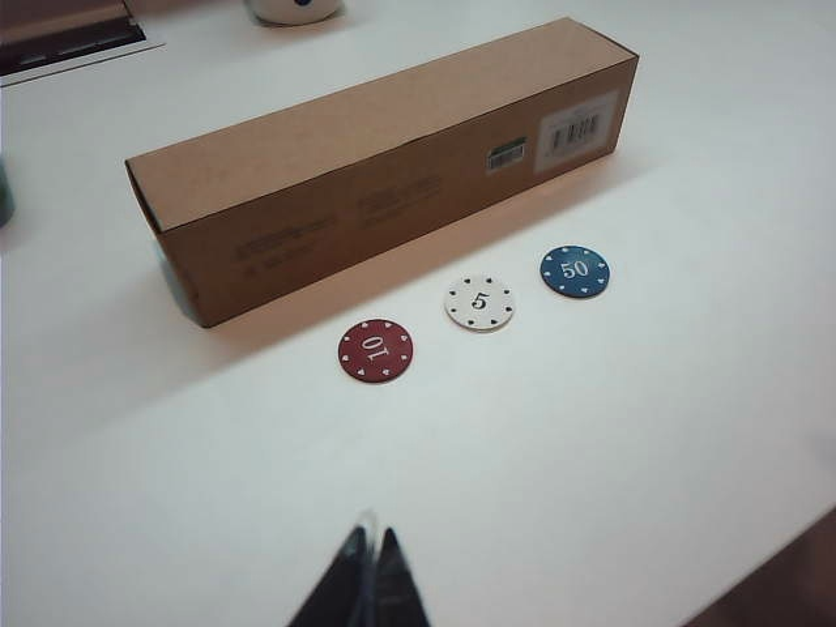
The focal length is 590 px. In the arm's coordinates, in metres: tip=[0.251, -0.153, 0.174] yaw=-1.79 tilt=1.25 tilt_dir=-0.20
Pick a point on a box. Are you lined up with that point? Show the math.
Box: pixel (393, 158)
Spot straight below the gripper: below the picture
Gap right in the picture ≈ -0.016 m
Gap up in the picture ≈ 0.230 m
Picture right, in the arm's axes = (cos(yaw), sin(yaw)) = (cos(-1.79), sin(-1.79)) = (-0.217, -0.976)
Picture up, in the arm's axes = (-sin(yaw), cos(yaw)) = (0.976, -0.217)
Move = gap right × picture right + gap up × picture up = -0.016 × (-0.217, -0.976) + 0.230 × (0.976, -0.217) = (0.228, -0.034) m
Goal = tip + move = (0.251, -0.153) + (0.228, -0.034) = (0.479, -0.187) m
Distance to move = √(0.228² + (-0.034)²) = 0.231 m
Lined up (within 0.02 m)? 0.231 ≥ 0.02, so no
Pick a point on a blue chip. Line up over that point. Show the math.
Blue chip: pixel (575, 273)
Spot straight below the gripper: below the picture
Gap right in the picture ≈ 0.081 m
Gap up in the picture ≈ 0.209 m
Picture right, in the arm's axes = (cos(yaw), sin(yaw)) = (cos(-1.79), sin(-1.79)) = (-0.217, -0.976)
Picture up, in the arm's axes = (-sin(yaw), cos(yaw)) = (0.976, -0.217)
Move = gap right × picture right + gap up × picture up = 0.081 × (-0.217, -0.976) + 0.209 × (0.976, -0.217) = (0.186, -0.124) m
Goal = tip + move = (0.251, -0.153) + (0.186, -0.124) = (0.437, -0.277) m
Distance to move = √(0.186² + (-0.124)²) = 0.224 m
Lined up to begin with (within 0.02 m)? 0.224 ≥ 0.02, so no
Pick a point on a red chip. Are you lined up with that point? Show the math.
Red chip: pixel (374, 350)
Spot straight below the gripper: below the picture
Gap right in the picture ≈ -0.028 m
Gap up in the picture ≈ 0.154 m
Picture right, in the arm's axes = (cos(yaw), sin(yaw)) = (cos(-1.79), sin(-1.79)) = (-0.217, -0.976)
Picture up, in the arm's axes = (-sin(yaw), cos(yaw)) = (0.976, -0.217)
Move = gap right × picture right + gap up × picture up = -0.028 × (-0.217, -0.976) + 0.154 × (0.976, -0.217) = (0.156, -0.006) m
Goal = tip + move = (0.251, -0.153) + (0.156, -0.006) = (0.407, -0.159) m
Distance to move = √(0.156² + (-0.006)²) = 0.156 m
Lined up (within 0.02 m)? 0.156 ≥ 0.02, so no
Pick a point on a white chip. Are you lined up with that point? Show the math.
White chip: pixel (478, 303)
Spot straight below the gripper: below the picture
Gap right in the picture ≈ 0.026 m
Gap up in the picture ≈ 0.185 m
Picture right, in the arm's axes = (cos(yaw), sin(yaw)) = (cos(-1.79), sin(-1.79)) = (-0.217, -0.976)
Picture up, in the arm's axes = (-sin(yaw), cos(yaw)) = (0.976, -0.217)
Move = gap right × picture right + gap up × picture up = 0.026 × (-0.217, -0.976) + 0.185 × (0.976, -0.217) = (0.175, -0.066) m
Goal = tip + move = (0.251, -0.153) + (0.175, -0.066) = (0.426, -0.219) m
Distance to move = √(0.175² + (-0.066)²) = 0.187 m
Lined up (within 0.02 m)? 0.187 ≥ 0.02, so no
